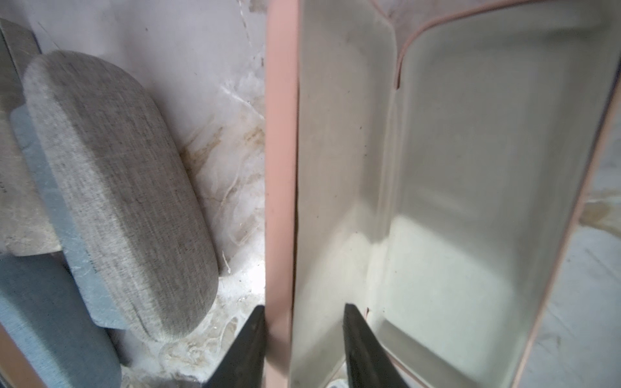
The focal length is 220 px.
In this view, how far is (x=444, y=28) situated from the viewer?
101 millimetres

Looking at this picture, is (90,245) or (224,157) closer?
(90,245)

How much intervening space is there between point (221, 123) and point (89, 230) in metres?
0.087

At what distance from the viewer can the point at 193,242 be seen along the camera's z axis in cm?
14.2

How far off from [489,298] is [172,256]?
0.571 ft

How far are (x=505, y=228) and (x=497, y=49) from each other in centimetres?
7.7

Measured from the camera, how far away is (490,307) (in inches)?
4.51

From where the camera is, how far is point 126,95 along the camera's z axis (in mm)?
124

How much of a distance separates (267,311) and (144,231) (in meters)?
0.081

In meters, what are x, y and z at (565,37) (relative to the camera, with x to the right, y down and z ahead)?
(0.103, -0.057, 0.087)

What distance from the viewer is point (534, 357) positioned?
129 mm

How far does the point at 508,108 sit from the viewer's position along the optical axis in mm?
97

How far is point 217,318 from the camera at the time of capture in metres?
0.189

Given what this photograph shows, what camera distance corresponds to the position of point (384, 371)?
62 millimetres

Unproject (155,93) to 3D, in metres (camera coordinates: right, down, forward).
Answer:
(-0.104, -0.064, 0.151)

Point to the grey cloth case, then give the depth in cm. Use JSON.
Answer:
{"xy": [117, 188], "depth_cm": 10.8}

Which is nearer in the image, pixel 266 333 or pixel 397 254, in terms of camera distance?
pixel 266 333

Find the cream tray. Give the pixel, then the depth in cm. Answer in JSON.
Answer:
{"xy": [487, 168], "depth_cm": 10.4}
